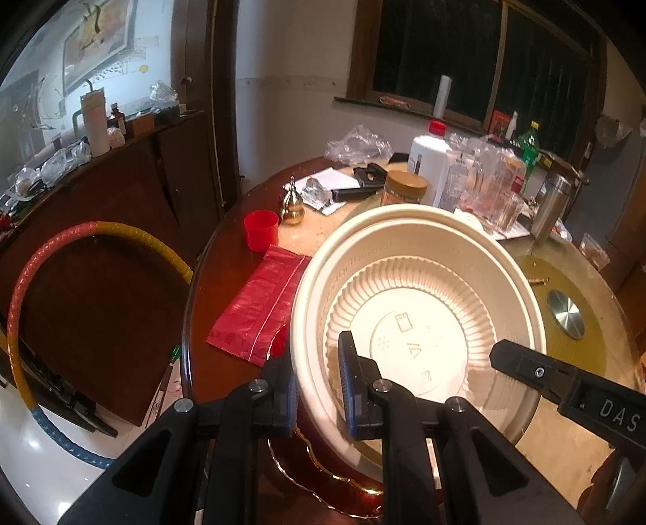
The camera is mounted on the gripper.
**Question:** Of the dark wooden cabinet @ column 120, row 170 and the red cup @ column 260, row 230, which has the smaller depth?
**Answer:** the red cup

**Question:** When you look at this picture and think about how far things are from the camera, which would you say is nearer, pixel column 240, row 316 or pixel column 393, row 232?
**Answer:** pixel column 393, row 232

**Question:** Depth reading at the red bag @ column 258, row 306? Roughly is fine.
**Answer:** 0.28 m

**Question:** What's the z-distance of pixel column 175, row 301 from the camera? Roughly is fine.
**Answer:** 0.98 m

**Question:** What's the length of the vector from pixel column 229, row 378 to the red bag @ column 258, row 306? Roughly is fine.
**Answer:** 0.09 m

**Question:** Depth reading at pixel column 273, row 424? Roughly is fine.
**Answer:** 0.07 m

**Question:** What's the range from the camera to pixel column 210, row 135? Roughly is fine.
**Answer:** 1.14 m

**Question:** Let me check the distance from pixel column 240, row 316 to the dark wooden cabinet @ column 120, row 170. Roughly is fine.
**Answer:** 0.86 m

